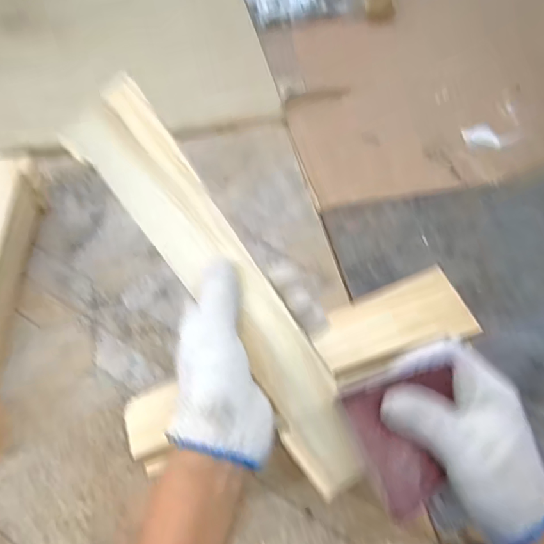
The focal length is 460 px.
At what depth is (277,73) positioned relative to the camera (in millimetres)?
808

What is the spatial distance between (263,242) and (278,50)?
0.449m

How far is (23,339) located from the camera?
1.661 feet

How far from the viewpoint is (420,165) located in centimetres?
69.1

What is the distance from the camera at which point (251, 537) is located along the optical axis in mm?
404

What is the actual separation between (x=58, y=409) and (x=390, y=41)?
31.95 inches

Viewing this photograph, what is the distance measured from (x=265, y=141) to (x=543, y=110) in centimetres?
49.6

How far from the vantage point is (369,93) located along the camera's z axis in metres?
0.763

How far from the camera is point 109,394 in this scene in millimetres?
480

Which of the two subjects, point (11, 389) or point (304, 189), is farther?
point (304, 189)

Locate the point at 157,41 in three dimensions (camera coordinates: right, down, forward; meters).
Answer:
(-0.215, -0.433, 0.856)

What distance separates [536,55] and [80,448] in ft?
3.357

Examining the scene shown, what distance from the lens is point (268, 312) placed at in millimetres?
325

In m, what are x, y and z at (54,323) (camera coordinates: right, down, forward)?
(-0.249, 0.059, 0.521)

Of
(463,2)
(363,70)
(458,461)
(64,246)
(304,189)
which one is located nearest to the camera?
(458,461)

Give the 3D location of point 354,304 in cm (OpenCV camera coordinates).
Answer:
(9.7, 3.8, 53.9)

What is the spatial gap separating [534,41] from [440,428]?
3.039 feet

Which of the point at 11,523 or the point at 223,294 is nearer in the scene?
the point at 223,294

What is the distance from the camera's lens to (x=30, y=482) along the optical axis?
431mm

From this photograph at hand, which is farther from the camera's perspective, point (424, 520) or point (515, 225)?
point (515, 225)

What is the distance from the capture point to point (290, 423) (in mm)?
315

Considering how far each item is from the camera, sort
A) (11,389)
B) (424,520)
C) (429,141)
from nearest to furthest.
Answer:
(424,520) < (11,389) < (429,141)

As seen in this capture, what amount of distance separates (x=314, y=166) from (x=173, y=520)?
52.6 centimetres
